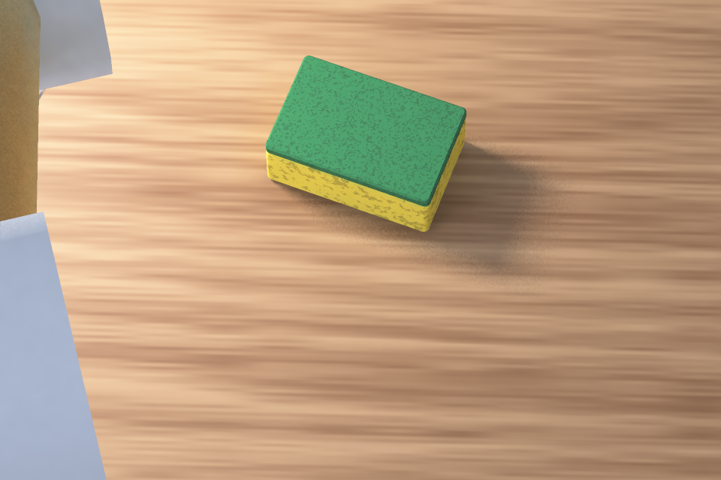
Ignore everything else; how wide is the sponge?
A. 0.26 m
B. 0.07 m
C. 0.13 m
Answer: B. 0.07 m
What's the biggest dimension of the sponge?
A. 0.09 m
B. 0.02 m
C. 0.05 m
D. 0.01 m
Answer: A. 0.09 m
